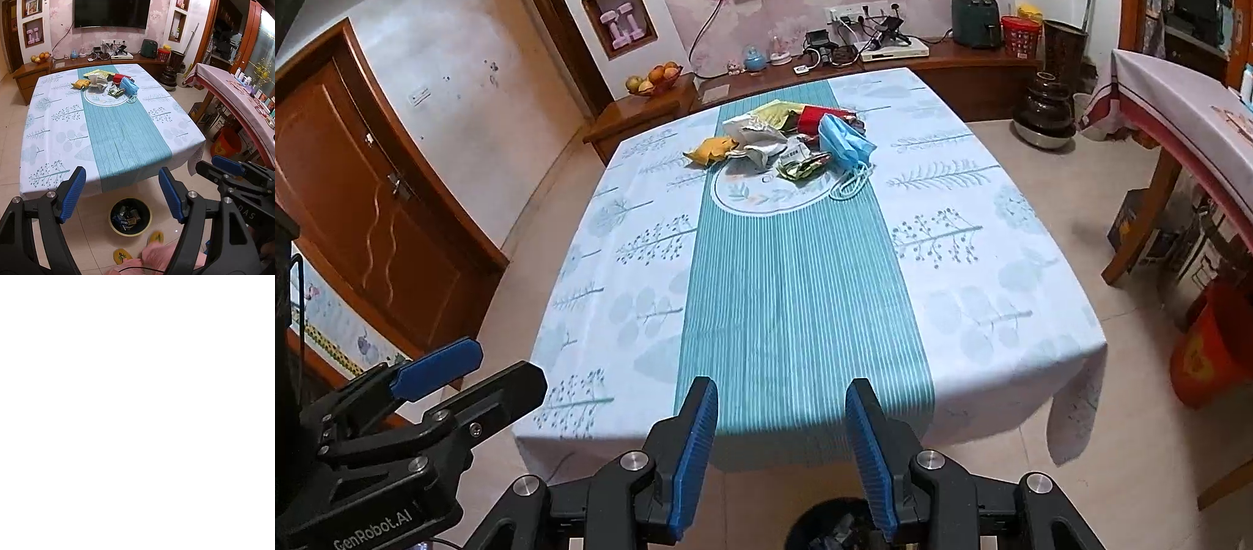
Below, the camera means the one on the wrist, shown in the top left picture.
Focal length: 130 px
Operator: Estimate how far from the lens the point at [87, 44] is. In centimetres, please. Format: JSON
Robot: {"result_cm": 143.9}
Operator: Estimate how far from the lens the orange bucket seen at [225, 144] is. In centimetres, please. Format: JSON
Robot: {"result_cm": 108.4}
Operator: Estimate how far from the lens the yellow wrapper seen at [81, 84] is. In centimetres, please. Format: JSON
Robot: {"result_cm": 51.4}
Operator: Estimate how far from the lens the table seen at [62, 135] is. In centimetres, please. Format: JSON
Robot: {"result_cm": 36.4}
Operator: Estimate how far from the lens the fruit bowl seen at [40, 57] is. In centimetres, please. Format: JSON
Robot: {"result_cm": 100.2}
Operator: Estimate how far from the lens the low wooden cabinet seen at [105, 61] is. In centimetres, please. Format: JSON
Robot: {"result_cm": 145.8}
